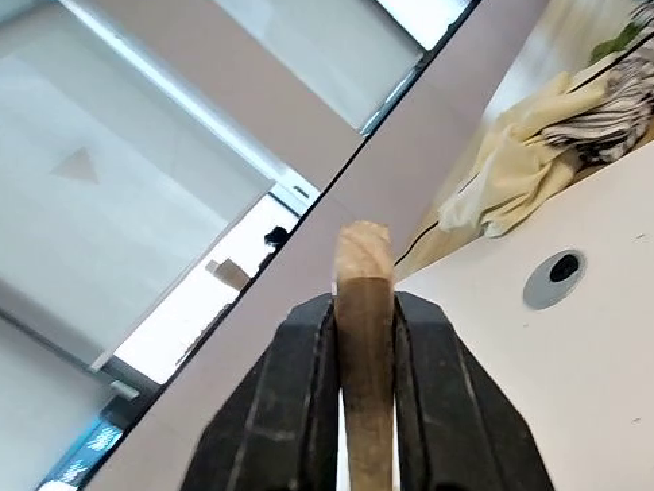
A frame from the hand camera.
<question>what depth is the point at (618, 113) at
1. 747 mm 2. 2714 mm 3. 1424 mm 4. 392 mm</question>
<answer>4</answer>
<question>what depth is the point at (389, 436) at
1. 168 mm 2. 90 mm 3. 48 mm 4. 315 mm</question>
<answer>2</answer>
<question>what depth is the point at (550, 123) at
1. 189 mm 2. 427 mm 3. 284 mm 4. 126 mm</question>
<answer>2</answer>
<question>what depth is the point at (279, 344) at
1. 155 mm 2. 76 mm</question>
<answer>2</answer>
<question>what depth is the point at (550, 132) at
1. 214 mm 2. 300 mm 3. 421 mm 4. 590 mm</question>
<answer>3</answer>
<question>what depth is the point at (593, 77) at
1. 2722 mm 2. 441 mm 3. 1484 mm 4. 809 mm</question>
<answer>2</answer>
